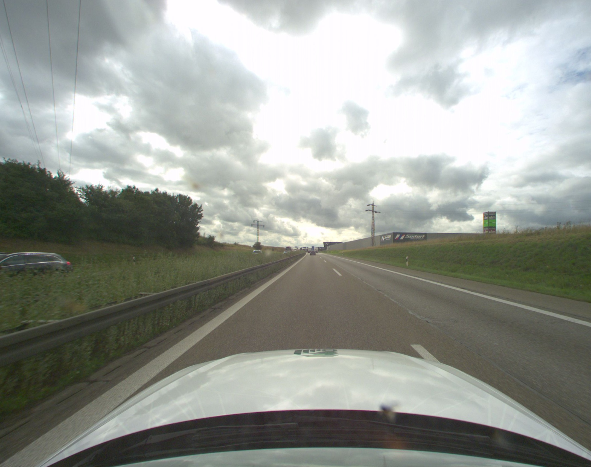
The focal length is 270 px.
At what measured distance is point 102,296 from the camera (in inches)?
177

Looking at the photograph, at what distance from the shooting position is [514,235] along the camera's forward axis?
17639 mm

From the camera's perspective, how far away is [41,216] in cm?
2236

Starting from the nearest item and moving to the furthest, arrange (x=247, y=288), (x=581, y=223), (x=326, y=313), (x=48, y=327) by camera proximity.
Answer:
(x=48, y=327)
(x=326, y=313)
(x=247, y=288)
(x=581, y=223)

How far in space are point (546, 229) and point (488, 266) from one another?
13.1 ft

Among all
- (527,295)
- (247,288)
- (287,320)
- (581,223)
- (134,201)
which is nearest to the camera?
(287,320)

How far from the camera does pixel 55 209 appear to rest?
76.4 feet

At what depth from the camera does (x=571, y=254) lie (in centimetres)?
1130

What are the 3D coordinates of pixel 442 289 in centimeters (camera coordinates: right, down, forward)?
(552, 206, 949)

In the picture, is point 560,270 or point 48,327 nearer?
point 48,327

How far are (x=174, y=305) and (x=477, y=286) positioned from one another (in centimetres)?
1086

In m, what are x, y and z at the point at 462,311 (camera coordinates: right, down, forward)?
(4.04, 1.87, 6.08)

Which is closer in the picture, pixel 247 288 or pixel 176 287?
pixel 176 287

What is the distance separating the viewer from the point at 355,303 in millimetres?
7326

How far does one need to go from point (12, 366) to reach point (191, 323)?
3.16m

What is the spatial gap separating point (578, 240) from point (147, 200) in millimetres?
39597

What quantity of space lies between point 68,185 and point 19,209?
505 cm

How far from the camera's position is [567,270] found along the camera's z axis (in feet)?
35.1

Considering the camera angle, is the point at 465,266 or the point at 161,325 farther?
the point at 465,266

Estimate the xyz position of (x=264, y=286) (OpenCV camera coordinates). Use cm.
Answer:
(-130, 224, 1123)

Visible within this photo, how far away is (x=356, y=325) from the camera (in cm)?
520

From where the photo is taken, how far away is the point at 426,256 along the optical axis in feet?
84.1

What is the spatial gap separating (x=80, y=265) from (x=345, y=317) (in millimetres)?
5878
